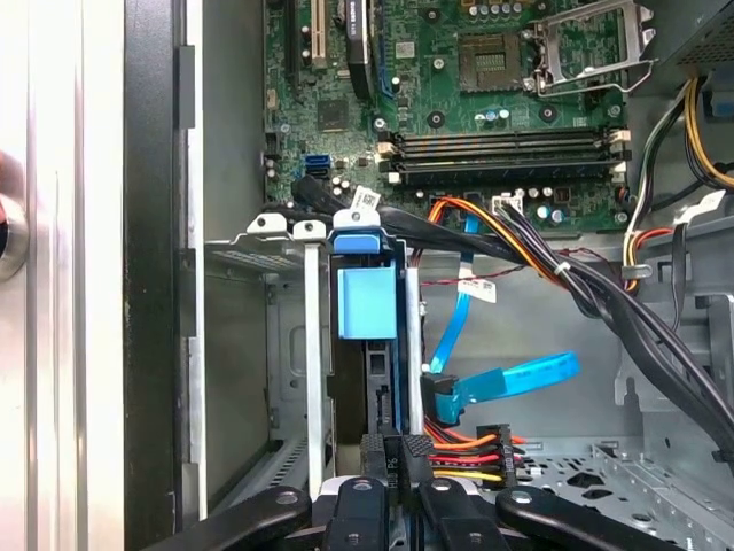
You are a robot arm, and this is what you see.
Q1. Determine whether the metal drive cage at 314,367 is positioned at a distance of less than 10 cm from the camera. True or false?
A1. false

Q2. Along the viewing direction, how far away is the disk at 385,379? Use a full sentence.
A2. The distance from the camera to the disk at 385,379 is 17.1 cm.

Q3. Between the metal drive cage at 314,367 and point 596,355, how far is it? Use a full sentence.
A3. The direct distance between point 596,355 and the metal drive cage at 314,367 works out to 22.9 cm.

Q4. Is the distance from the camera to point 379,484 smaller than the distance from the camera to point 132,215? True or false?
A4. true

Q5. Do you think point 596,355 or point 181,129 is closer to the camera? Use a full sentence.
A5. Comparing how far point 596,355 and point 181,129 are from the camera, the nearer is point 181,129.

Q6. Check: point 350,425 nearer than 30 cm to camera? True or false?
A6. true

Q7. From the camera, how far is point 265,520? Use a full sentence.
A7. The camera's distance to point 265,520 comes out to 9.6 cm.

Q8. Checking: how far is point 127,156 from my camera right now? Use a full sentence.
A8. In camera coordinates, point 127,156 has a depth of 16.0 cm.

